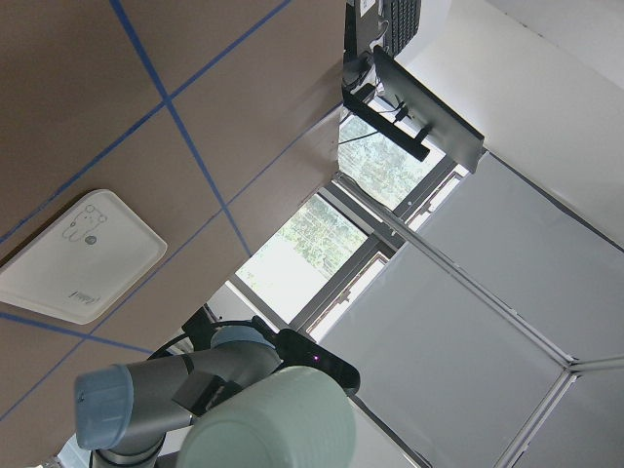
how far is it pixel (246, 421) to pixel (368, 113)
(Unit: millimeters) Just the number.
1084
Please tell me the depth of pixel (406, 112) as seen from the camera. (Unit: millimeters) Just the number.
1237
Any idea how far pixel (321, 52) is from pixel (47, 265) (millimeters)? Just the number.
627
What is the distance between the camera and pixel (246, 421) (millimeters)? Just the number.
275
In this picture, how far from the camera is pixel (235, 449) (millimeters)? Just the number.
269
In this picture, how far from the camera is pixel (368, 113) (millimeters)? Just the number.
1242
